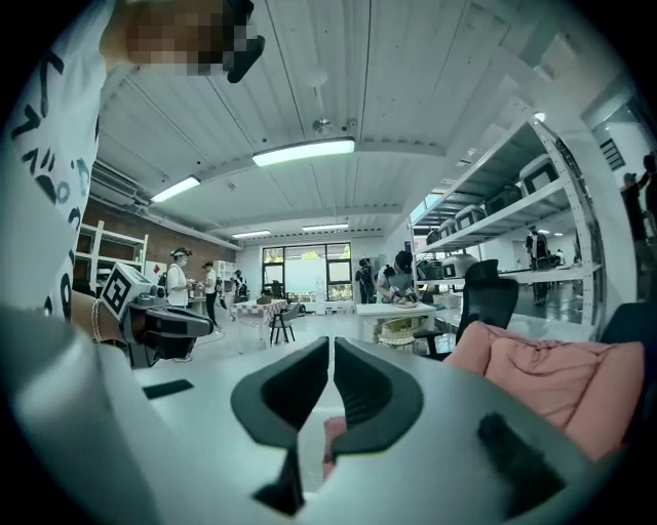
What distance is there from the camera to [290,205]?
346.8 centimetres

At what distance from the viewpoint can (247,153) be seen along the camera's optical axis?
5.892ft

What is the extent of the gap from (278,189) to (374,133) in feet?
6.451

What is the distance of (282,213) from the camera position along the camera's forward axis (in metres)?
3.761

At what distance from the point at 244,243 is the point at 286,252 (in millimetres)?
1501

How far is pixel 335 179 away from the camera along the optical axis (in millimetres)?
2649

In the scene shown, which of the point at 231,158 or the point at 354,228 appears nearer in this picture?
the point at 231,158

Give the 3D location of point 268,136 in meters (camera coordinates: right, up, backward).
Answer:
(-0.825, 1.618, -1.599)

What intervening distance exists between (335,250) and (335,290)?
1234mm

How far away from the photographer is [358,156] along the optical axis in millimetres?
2072

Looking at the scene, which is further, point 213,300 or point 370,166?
point 213,300

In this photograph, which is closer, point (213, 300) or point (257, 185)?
point (257, 185)

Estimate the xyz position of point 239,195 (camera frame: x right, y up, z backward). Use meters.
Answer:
(-1.909, 1.372, -2.777)

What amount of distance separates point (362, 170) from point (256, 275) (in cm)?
417.2

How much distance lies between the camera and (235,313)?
2.071 meters

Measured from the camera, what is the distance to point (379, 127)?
1.553 m

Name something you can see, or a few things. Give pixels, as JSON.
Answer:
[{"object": "pink chair", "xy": [554, 385]}]

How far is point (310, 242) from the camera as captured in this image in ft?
15.489
